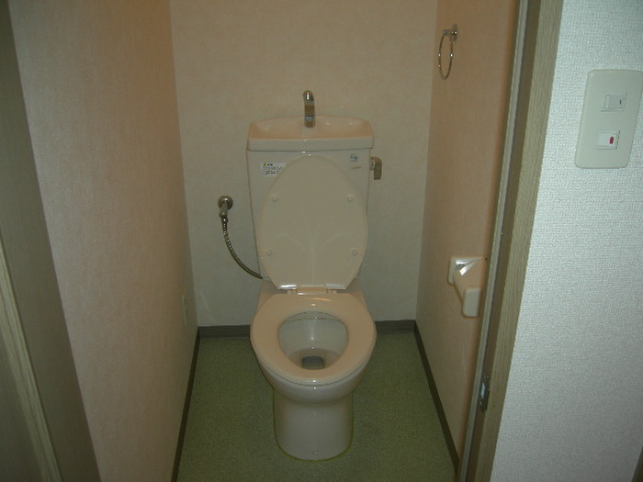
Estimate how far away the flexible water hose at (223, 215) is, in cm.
235.7
